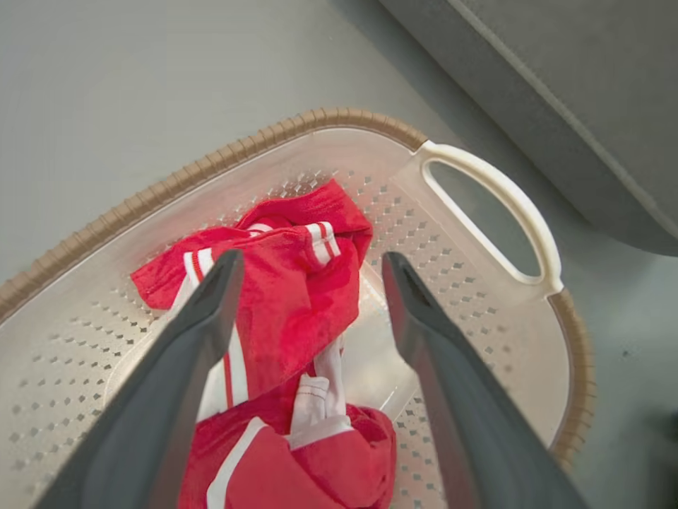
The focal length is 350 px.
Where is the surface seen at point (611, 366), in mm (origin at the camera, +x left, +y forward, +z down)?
(-307, 414, 126)

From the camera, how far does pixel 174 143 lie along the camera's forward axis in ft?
1.127

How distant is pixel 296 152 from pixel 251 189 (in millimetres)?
37

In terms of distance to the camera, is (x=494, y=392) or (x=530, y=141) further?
(x=530, y=141)

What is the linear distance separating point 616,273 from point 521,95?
0.267 m

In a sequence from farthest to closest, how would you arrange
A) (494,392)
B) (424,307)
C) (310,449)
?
(310,449)
(424,307)
(494,392)

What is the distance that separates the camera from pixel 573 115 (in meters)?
0.316

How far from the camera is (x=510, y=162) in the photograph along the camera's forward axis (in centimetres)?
45.6

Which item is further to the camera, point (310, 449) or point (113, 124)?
point (113, 124)

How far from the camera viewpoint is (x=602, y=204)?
36.0 cm

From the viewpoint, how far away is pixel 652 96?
268mm

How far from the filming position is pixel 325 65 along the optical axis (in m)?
0.428

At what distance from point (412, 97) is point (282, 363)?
1.243ft

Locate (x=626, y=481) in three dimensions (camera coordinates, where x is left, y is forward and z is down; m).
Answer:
(-0.302, 0.381, 0.238)

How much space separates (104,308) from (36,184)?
0.208 meters

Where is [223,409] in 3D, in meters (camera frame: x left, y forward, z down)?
(0.072, 0.212, 0.098)

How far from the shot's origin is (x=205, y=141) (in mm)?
354

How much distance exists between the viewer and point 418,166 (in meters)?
0.217

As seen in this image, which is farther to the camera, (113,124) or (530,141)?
(530,141)

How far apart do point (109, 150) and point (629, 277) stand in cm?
62.4

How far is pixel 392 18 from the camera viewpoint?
46.9 centimetres

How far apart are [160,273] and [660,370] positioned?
55.4 cm

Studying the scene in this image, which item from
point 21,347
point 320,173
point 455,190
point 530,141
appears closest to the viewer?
point 21,347
